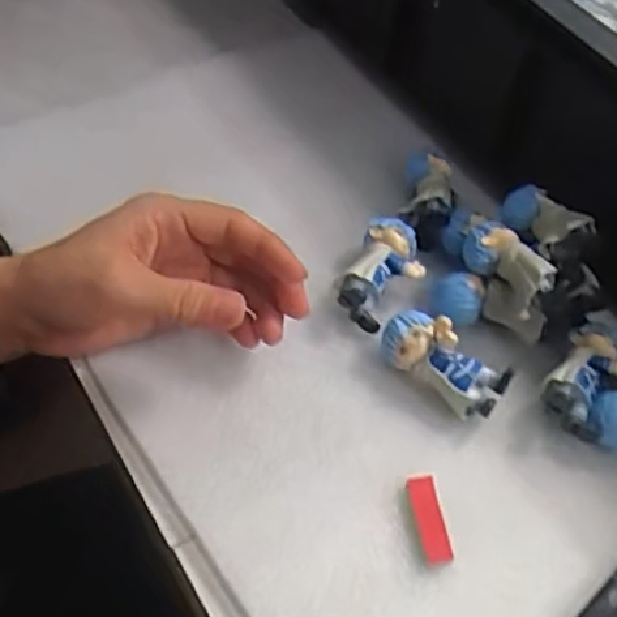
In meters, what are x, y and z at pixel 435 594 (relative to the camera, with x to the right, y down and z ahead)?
(0.051, 0.114, 0.321)

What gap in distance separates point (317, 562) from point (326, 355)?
0.335 ft

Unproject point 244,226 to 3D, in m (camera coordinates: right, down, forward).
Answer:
(-0.028, -0.036, 0.351)

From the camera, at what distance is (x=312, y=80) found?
52.6 cm

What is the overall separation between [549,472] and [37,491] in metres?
0.43

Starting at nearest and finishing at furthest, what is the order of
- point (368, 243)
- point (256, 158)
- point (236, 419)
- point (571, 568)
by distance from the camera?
point (571, 568), point (236, 419), point (368, 243), point (256, 158)

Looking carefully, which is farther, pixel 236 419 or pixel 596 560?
pixel 236 419

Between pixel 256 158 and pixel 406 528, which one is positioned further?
pixel 256 158

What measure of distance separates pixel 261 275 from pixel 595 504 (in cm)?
18.0

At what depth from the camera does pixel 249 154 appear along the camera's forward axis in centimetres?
47.3

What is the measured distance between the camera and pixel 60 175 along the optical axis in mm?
440

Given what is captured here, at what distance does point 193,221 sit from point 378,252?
96mm

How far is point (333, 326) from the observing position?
1.305 feet

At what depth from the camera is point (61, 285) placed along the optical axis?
33.0 centimetres

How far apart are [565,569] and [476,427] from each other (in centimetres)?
7.3

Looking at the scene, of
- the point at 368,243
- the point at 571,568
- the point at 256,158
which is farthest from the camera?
the point at 256,158

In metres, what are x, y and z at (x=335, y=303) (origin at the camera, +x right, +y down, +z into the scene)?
(0.014, -0.003, 0.397)

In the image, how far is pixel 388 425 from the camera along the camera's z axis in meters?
0.37

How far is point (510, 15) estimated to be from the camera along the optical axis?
0.41 meters

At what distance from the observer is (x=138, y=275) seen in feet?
1.10

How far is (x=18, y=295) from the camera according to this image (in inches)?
13.38

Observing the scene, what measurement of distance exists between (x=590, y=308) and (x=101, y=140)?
0.28m

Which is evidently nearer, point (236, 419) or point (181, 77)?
point (236, 419)
